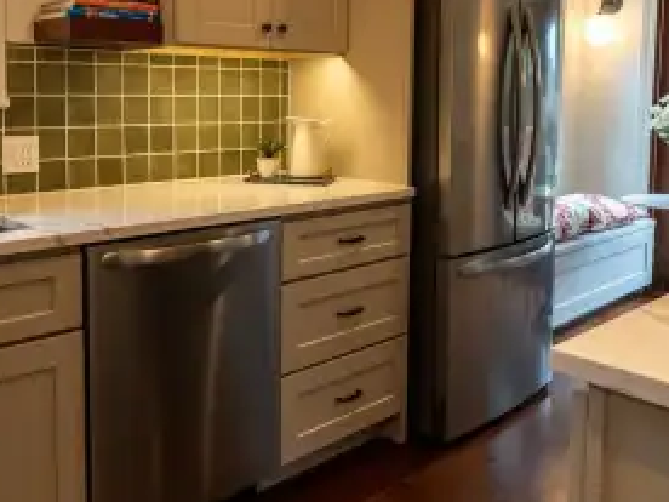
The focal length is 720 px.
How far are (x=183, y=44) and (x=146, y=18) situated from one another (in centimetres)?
14

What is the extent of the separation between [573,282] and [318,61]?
1901mm

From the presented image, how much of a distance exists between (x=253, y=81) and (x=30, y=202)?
3.53ft

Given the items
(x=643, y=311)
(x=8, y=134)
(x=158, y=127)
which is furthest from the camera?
(x=158, y=127)

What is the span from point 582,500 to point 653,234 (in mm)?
3963

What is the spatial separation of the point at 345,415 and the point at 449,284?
567 millimetres

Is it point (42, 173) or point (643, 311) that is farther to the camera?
point (42, 173)

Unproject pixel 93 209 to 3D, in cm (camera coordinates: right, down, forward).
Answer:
(-66, -11, 187)

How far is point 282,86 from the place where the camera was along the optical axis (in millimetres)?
2864

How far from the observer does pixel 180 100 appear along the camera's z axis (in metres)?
2.50

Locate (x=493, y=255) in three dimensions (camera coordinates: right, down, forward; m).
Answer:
(0.55, 0.00, 2.68)

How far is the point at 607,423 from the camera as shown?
0.96 meters

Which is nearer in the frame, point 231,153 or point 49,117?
point 49,117

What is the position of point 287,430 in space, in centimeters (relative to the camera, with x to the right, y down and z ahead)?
(-16, 52, 221)

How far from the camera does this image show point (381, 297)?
244 centimetres

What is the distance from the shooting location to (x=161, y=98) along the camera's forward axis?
7.99 feet

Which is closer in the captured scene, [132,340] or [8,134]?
[132,340]

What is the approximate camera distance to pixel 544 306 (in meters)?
3.02

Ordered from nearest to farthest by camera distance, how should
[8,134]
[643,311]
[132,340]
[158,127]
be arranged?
[643,311]
[132,340]
[8,134]
[158,127]

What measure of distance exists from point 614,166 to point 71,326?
421 cm

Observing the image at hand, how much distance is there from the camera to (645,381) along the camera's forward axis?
877 mm

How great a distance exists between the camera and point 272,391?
2.12 metres

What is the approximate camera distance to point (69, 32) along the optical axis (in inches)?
75.1
